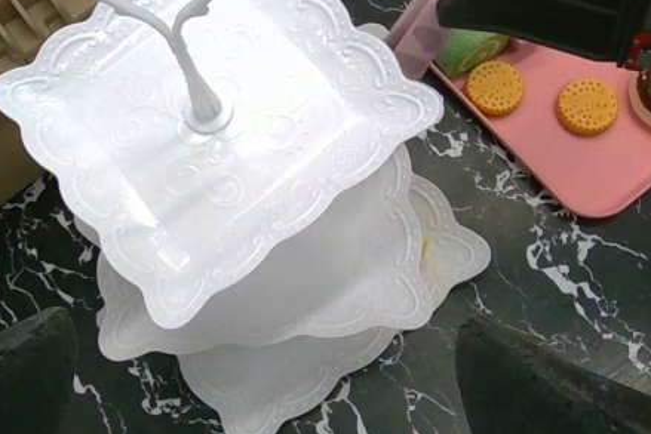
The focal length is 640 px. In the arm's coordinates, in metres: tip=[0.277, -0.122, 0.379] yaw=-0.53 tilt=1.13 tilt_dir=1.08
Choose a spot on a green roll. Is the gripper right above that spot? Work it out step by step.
Green roll: pixel (470, 48)
Spot straight below the gripper: (305, 381)
Offset right in the image ≈ 0.135 m
Offset up in the image ≈ 0.258 m
Image right, in the arm's axes = (cos(yaw), sin(yaw)) = (cos(-0.53), sin(-0.53)) = (0.863, -0.506)
Image up, in the arm's axes = (-sin(yaw), cos(yaw)) = (0.506, 0.863)
Move = offset right * image right + offset up * image up = 0.135 * (0.863, -0.506) + 0.258 * (0.506, 0.863) = (0.247, 0.154) m
New position = tip + move = (0.277, -0.122) + (0.247, 0.154) = (0.524, 0.032) m
Length of the move = sqrt(0.247^2 + 0.154^2) = 0.291 m
Lined up (within 0.02 m)? 0.291 >= 0.02, so no
